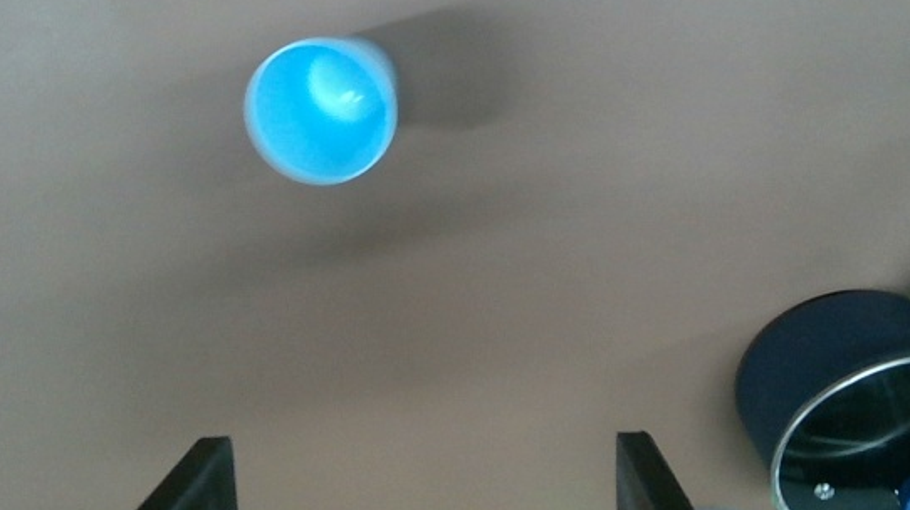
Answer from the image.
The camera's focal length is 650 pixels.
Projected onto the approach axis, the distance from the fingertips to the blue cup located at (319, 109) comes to 262 mm.
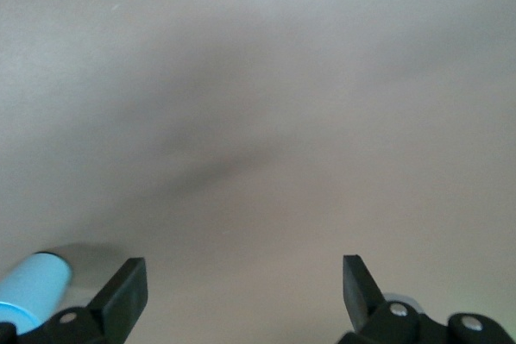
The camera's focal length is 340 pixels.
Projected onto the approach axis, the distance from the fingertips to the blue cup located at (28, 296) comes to 178 mm.
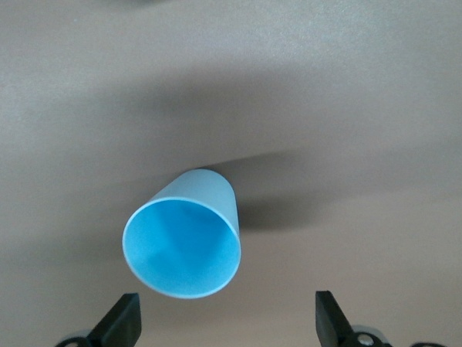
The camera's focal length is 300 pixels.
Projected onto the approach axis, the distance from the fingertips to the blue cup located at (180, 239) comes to 85 mm.
